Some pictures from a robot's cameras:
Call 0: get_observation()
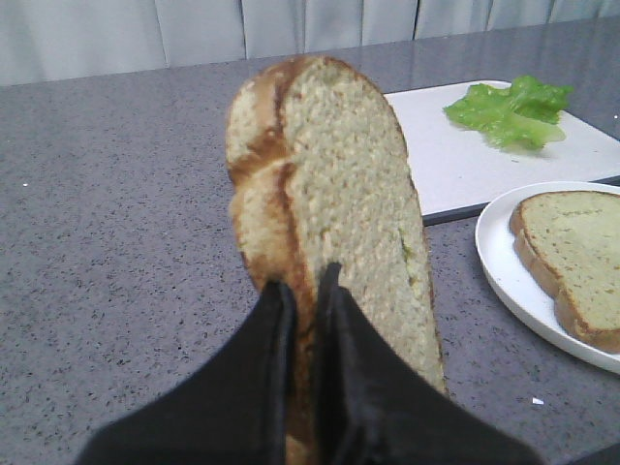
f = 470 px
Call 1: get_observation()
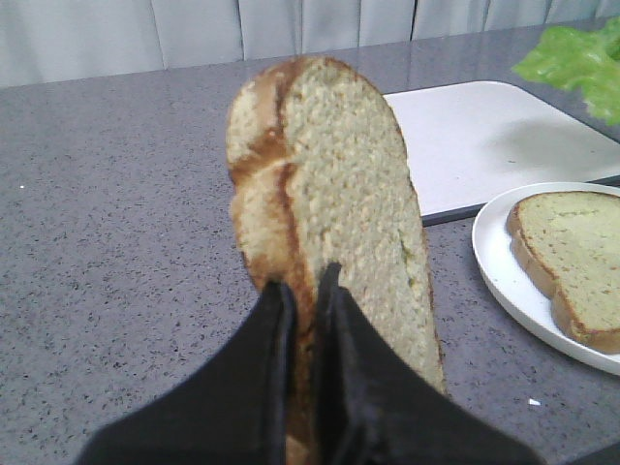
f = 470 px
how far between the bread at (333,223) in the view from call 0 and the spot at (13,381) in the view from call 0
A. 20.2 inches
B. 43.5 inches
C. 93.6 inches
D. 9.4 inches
D
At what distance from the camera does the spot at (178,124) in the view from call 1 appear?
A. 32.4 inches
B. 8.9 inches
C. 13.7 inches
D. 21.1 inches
D
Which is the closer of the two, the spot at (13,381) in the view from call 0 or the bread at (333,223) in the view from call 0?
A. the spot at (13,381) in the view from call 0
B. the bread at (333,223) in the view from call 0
B
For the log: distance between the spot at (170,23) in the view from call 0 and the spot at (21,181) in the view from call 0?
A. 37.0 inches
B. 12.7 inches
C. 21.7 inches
B
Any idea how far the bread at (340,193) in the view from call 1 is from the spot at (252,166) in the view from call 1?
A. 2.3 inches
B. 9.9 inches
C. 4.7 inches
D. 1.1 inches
D
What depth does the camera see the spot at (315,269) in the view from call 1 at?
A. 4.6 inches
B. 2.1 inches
A
